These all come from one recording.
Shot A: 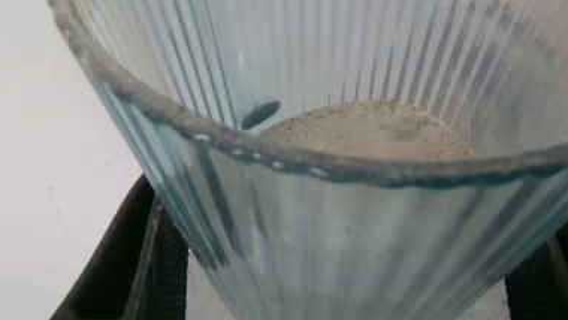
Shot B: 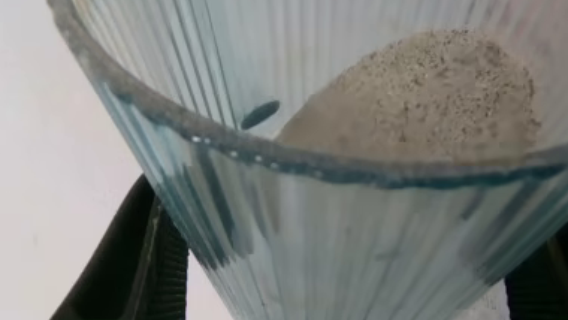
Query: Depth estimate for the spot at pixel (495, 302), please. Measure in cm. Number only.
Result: 31.2
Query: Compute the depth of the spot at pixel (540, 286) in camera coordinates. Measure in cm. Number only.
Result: 8.9
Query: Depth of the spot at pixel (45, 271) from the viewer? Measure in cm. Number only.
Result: 44.1
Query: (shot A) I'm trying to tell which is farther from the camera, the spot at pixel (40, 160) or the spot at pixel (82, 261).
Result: spot at pixel (82, 261)
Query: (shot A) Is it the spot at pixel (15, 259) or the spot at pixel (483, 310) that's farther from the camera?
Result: spot at pixel (15, 259)
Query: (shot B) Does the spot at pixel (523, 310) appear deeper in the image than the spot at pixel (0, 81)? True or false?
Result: False
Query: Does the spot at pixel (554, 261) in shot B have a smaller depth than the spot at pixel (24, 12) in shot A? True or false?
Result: True
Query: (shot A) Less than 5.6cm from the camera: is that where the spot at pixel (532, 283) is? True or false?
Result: False
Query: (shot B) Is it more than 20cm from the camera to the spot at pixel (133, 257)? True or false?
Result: False
